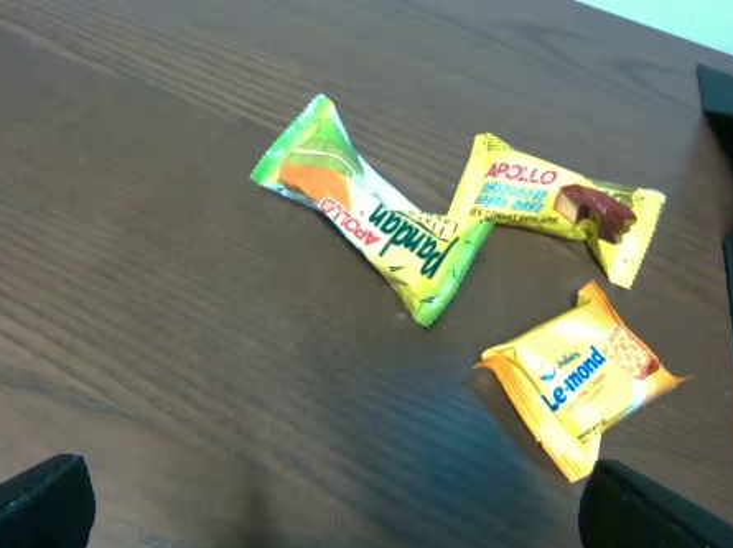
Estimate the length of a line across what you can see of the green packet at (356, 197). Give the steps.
Actual span ≈ 11.8 cm
Edges: (278, 138), (462, 278)
Span in the image = √((462 − 278)² + (278 − 138)²) = 231 px
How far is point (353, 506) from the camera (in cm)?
19.8
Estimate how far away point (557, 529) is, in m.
0.205
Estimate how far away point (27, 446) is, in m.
0.192
